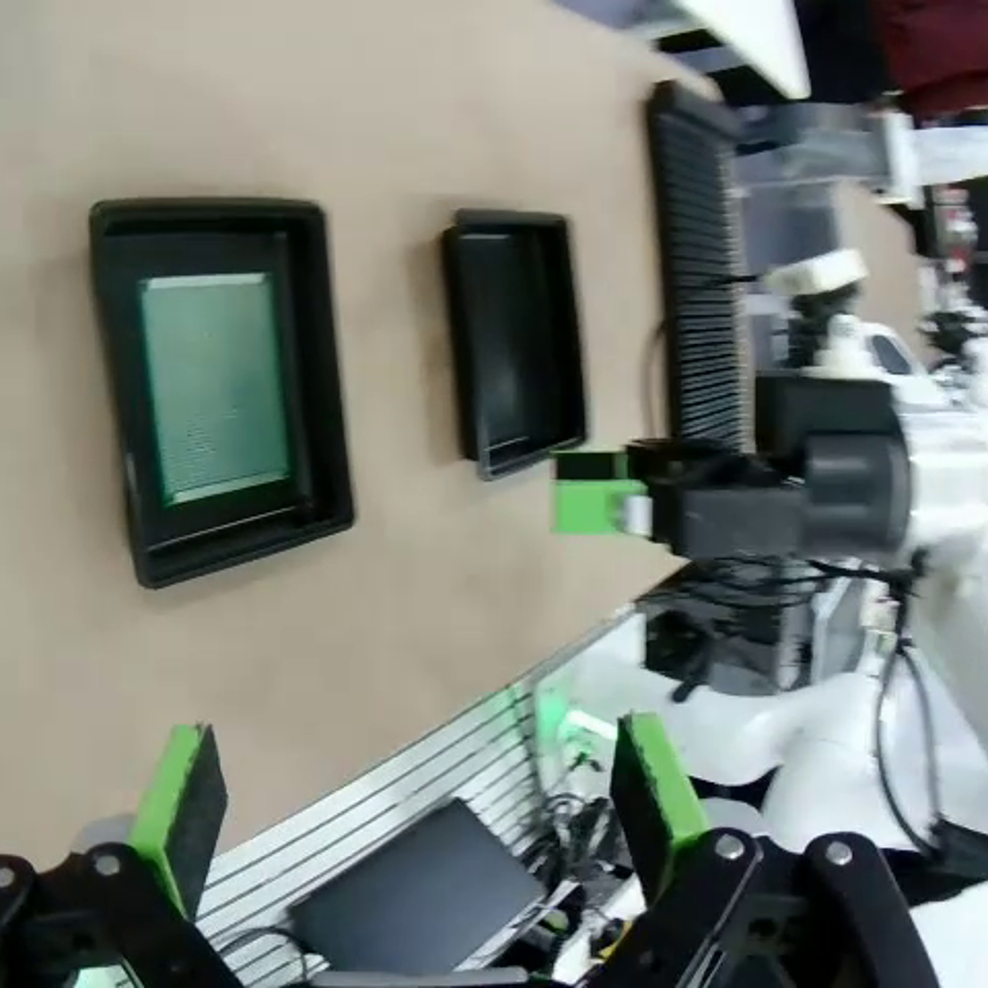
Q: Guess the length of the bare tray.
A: Roughly 19.7 centimetres
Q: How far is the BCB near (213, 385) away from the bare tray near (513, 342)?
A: Roughly 26.8 centimetres
